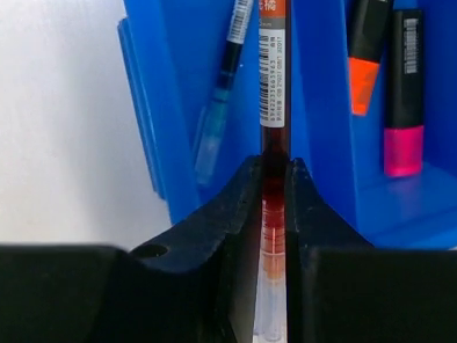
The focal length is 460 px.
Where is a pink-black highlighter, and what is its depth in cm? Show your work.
Location: (404, 88)
Edges: (403, 175), (405, 10)
Size in pixels = sqrt((405 - 403)^2 + (175 - 10)^2) = 165 px
Real size ≈ 10.4 cm
Distance from the camera = focal length * real size / size in pixels = 460 * 10.4 / 165 = 29.0 cm
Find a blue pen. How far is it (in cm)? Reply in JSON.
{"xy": [214, 117], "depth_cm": 24.9}
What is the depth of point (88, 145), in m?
0.235
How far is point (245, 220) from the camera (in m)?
0.092
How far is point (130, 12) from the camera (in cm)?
15.0
